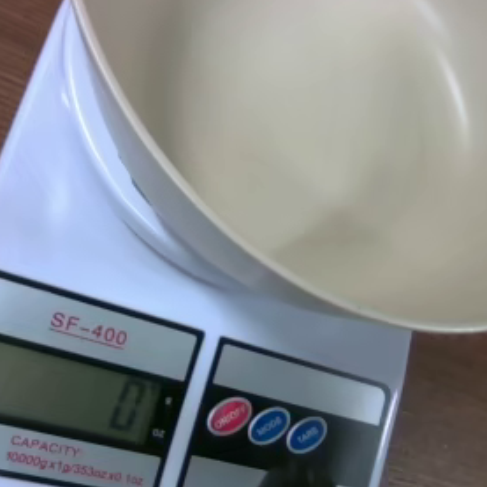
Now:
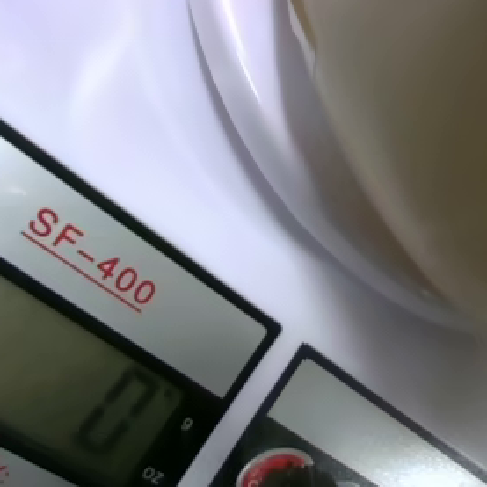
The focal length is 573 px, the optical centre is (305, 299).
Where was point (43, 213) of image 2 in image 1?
[56, 315]
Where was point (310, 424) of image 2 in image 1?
[239, 380]
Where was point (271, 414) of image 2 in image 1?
[215, 381]
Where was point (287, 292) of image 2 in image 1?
[203, 312]
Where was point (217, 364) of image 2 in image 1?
[174, 363]
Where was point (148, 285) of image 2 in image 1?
[122, 333]
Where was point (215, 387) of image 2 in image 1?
[177, 376]
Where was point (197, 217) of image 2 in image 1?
[137, 288]
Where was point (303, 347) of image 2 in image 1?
[221, 338]
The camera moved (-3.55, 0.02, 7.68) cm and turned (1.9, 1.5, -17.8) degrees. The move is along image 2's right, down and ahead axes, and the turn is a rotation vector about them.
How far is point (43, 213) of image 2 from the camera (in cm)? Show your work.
In image 1: (56, 315)
Lens distortion: small
Without the rotation = (56, 315) rotated by (-1.9, -1.5, 17.8) degrees = (43, 254)
Disparity in y = 254 − 213 = 41 px
Pixels from centre = 254 − 299 = -45 px
Depth = (focal length × move down − pixels from centre × move ahead) / disparity = (573 × 0.02 − (-45) × 7.68) / 41 = (11.46 − (-345.6)) / 41 = 357.06 / 41 = 8.7 cm
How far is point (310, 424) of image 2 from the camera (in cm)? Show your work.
In image 1: (239, 380)
Lens distortion: small
Without the rotation = (239, 380) rotated by (-1.9, -1.5, 17.8) degrees = (199, 373)
Disparity in x = 199 − 310 = -111 px
Pixels from centre = 199 − 305 = -106 px
Depth = (focal length × move right − pixels from centre × move ahead) / disparity = (573 × (-3.55) − (-106) × 7.68) / (-111) = (-2034.15 − (-814.08)) / (-111) = -1220.07 / (-111) = 11.0 cm
